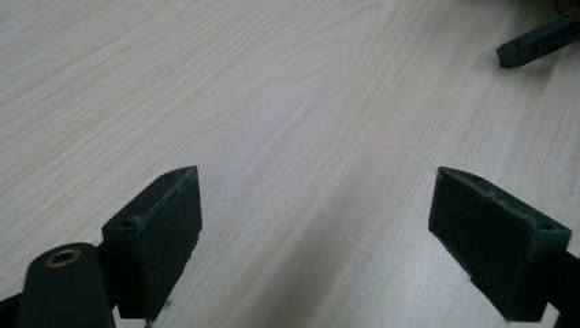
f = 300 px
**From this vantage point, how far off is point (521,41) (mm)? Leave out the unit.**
198

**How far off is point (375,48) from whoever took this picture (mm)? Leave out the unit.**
220

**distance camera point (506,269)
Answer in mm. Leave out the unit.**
69

